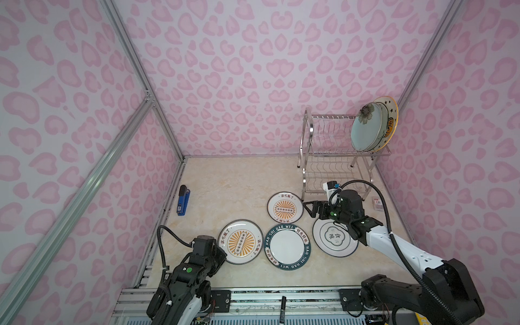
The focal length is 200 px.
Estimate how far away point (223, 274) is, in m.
0.814
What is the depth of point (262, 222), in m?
0.954
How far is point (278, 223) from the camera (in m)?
0.941
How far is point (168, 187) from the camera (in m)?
1.142
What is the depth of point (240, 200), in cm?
104.0
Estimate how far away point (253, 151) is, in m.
1.254
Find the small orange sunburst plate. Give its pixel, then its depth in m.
(286, 207), 0.998 m
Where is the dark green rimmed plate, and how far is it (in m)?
(286, 247), 0.868 m
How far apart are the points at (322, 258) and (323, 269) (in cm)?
4.1
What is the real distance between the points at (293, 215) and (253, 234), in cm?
21.4
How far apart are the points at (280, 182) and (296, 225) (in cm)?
26.3
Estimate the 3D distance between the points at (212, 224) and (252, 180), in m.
0.312
